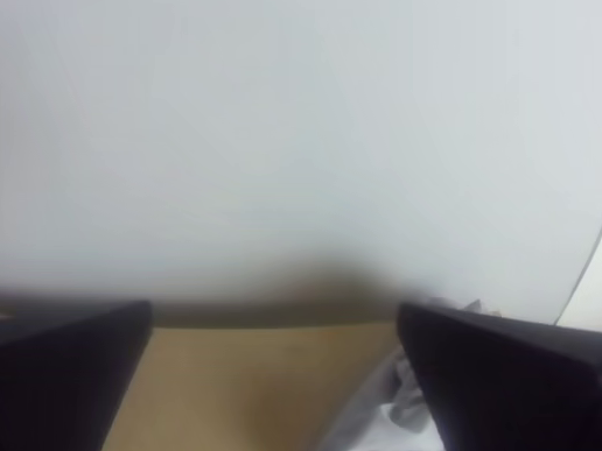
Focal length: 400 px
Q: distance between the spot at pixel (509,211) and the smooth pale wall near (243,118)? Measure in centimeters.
44.6
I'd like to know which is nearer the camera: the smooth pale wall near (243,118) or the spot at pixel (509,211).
smooth pale wall near (243,118)
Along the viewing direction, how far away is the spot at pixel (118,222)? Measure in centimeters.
57.7
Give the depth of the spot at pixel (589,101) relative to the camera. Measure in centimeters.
48.7
